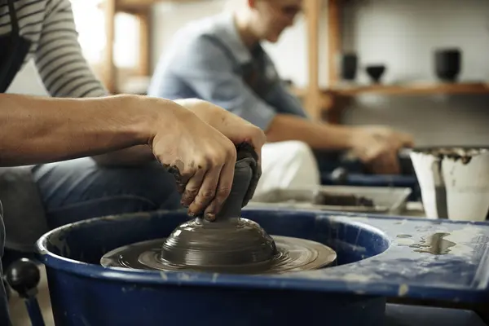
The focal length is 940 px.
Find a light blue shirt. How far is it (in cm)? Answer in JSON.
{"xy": [221, 73], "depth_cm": 246.8}
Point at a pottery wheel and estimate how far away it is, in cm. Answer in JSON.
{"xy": [224, 240], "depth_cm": 138.5}
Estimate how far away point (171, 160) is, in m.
1.33
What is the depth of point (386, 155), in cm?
252.4
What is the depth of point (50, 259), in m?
1.28
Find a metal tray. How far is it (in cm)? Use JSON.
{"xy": [338, 196], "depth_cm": 197.3}
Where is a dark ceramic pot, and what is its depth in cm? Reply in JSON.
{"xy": [447, 63], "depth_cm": 325.9}
